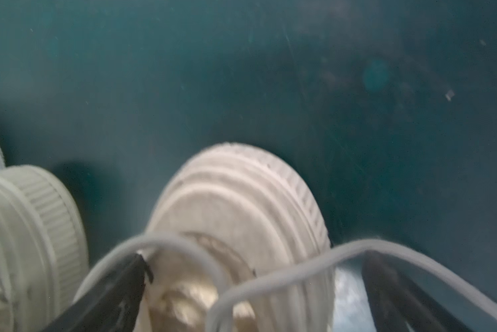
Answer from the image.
How far must I push the gripper forward so the fingertips line up with the shoe at [12, 255]?
=> 2.8 centimetres
For the next grasp on the shoe at [12, 255], shift left or shift right?
=> left
